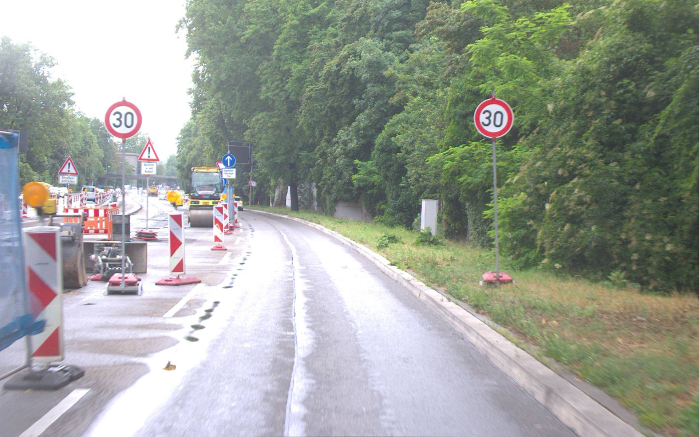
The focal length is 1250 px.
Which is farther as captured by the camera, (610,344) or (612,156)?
(612,156)

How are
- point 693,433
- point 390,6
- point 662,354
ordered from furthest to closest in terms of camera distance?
point 390,6
point 662,354
point 693,433

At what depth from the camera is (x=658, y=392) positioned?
852 centimetres

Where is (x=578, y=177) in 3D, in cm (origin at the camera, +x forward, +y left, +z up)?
(2388, -442, 69)

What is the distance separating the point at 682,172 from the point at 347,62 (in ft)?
153

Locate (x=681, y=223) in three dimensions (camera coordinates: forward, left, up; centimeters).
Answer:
(2105, -564, -15)

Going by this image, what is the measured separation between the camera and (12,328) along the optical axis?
9697mm

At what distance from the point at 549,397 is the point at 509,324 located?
473 centimetres

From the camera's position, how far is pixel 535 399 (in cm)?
959

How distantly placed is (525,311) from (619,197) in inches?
322

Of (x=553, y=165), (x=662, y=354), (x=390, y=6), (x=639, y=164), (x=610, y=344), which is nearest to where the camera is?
(x=662, y=354)

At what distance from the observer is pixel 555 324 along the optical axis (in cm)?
1317

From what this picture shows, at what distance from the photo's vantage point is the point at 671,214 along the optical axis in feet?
69.5

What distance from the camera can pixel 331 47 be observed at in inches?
2831

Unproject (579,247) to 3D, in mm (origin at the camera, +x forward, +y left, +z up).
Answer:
(22317, -4162, -599)

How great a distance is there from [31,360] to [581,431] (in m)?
4.37

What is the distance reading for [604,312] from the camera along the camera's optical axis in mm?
14384

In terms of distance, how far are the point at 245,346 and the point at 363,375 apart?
2.18 metres

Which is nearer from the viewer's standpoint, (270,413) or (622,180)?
(270,413)

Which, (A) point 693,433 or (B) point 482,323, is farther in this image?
(B) point 482,323

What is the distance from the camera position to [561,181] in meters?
23.7

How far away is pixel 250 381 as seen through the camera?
1026 centimetres

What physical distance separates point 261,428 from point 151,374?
2.53 metres
